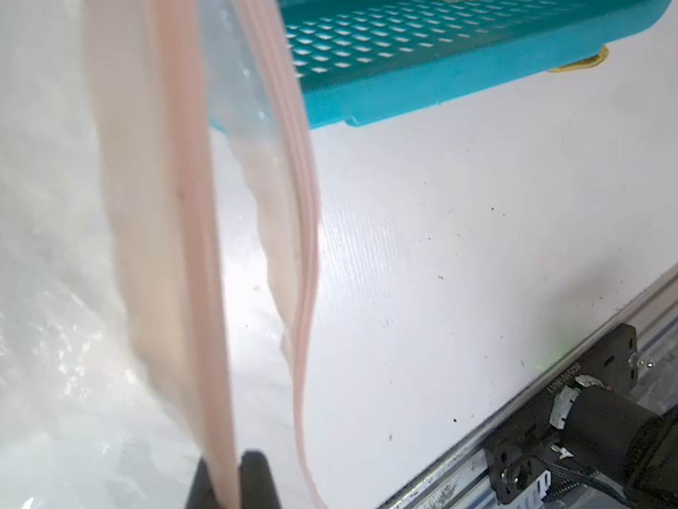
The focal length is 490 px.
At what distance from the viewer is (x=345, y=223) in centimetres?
31.3

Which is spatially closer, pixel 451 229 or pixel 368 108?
pixel 368 108

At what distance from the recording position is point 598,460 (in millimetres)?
468

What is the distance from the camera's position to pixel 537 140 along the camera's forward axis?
403 millimetres

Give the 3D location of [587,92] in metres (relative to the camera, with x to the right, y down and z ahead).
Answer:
(0.190, -0.123, 0.424)

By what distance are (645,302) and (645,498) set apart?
0.20m

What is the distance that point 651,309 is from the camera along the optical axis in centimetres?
57.4

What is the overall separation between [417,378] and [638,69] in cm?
30.8

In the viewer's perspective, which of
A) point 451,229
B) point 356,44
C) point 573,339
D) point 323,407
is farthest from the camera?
point 573,339

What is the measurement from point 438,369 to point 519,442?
122 millimetres

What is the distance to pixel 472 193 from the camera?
37.5 cm

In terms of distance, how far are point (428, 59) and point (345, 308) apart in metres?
0.18

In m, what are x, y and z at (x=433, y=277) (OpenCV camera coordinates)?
(0.063, 0.014, 0.374)

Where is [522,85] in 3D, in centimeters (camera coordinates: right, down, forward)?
(12.8, -11.6, 37.7)

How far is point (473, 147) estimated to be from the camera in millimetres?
364

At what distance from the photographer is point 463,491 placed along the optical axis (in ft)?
1.51

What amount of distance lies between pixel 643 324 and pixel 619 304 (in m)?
0.06

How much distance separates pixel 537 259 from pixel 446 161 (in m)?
0.14

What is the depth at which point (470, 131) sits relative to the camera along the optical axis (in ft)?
1.17

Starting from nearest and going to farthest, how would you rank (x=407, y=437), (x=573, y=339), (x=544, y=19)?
(x=544, y=19), (x=407, y=437), (x=573, y=339)

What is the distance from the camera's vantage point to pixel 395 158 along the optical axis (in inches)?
12.77

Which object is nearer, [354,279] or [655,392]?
[354,279]

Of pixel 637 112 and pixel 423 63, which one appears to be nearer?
pixel 423 63
